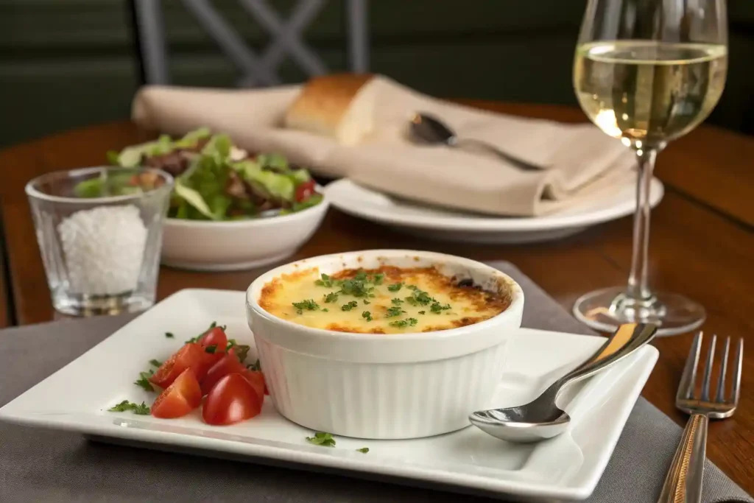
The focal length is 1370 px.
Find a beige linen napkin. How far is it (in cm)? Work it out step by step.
Pixel: (403, 160)
Endpoints: (135, 103), (626, 179)
Apparent size = √((626 - 135)² + (179 - 103)²) = 497 px
True size ≈ 37.0 cm
Distance = focal length × true size / apparent size = 1370 × 37.0 / 497 = 102.0 cm
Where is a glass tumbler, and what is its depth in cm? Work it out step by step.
Pixel: (101, 236)
Endpoints: (99, 313), (102, 166)
Apparent size = √((102 - 99)² + (313 - 166)²) = 147 px
True size ≈ 8.5 cm
Distance = focal length × true size / apparent size = 1370 × 8.5 / 147 = 79.2 cm
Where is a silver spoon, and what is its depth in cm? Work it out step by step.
Pixel: (544, 405)
Endpoints: (498, 437), (656, 325)
Apparent size = √((656 - 498)² + (437 - 325)²) = 194 px
True size ≈ 8.5 cm
Distance = focal length × true size / apparent size = 1370 × 8.5 / 194 = 60.0 cm
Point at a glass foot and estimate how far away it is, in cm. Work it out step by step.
Pixel: (638, 311)
Endpoints: (573, 306), (705, 315)
Apparent size = √((705 - 573)² + (315 - 306)²) = 132 px
True size ≈ 7.4 cm
Distance = focal length × true size / apparent size = 1370 × 7.4 / 132 = 76.8 cm
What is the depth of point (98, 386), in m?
0.636
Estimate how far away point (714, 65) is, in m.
0.751
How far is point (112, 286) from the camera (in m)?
0.800
